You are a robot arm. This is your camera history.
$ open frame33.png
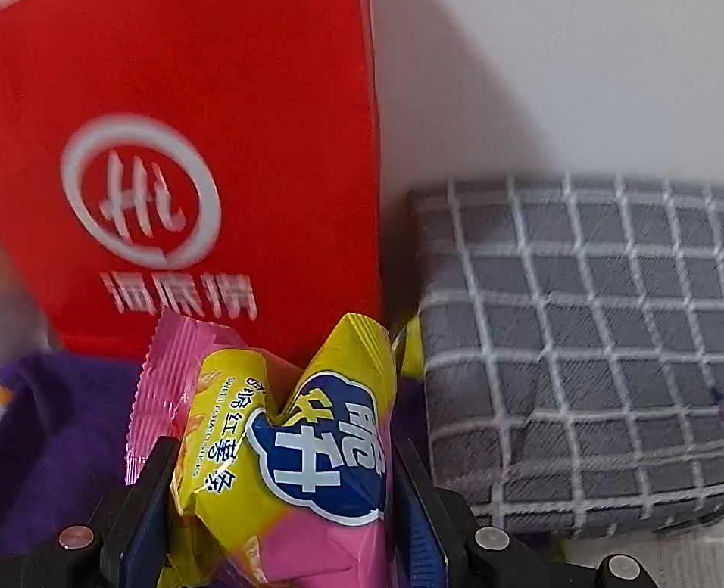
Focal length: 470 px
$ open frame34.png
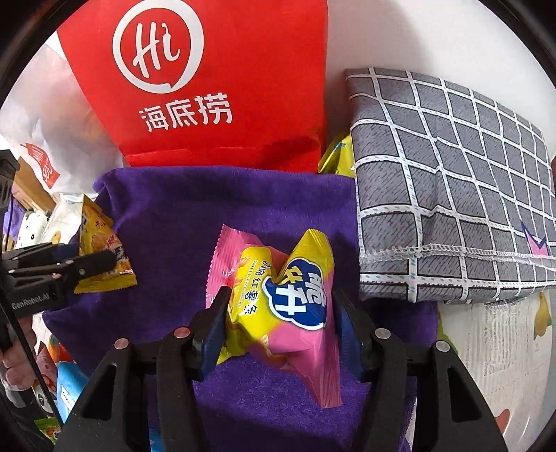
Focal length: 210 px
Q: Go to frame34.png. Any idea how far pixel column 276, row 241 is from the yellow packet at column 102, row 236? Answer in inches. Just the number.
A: 6.2
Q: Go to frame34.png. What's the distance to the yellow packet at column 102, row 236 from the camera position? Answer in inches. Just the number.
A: 5.5
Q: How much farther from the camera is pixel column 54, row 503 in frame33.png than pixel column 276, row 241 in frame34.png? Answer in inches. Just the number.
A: 2.3
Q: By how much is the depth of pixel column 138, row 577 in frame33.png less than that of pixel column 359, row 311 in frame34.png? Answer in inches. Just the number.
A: 0.9
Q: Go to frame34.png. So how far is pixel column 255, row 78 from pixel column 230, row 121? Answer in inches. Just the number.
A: 1.6
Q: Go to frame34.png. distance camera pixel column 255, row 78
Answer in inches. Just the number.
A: 4.3
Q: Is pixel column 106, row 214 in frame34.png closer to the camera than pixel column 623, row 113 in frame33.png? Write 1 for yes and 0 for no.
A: 1
